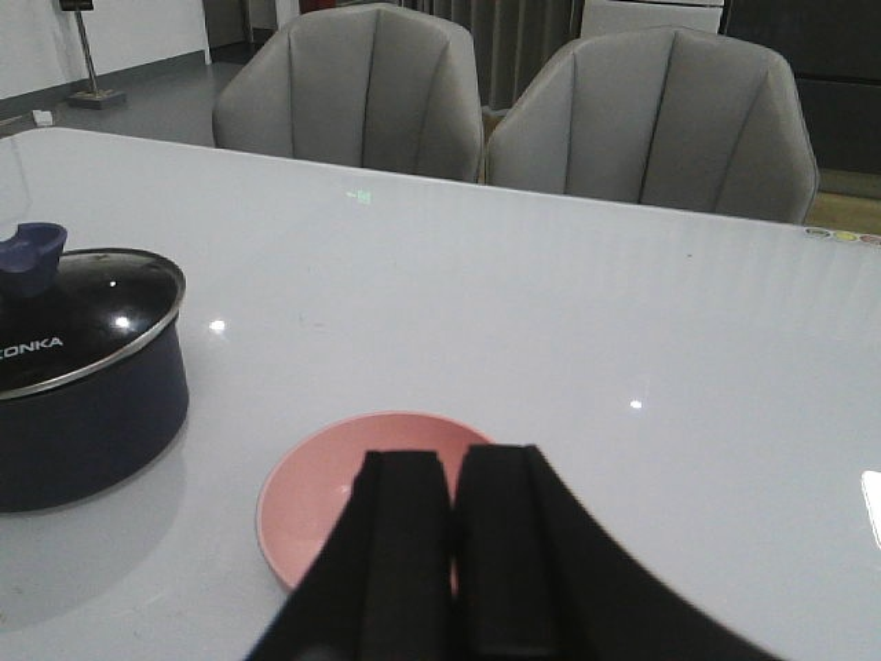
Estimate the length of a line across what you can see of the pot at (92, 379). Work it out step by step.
Physical size ≈ 17.1 cm
Opposite edges: (94, 249), (94, 492)
Size in pixels = 492 − 249 = 243 px
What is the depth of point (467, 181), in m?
1.108
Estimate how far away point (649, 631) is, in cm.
6.7
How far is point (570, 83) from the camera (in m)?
1.107
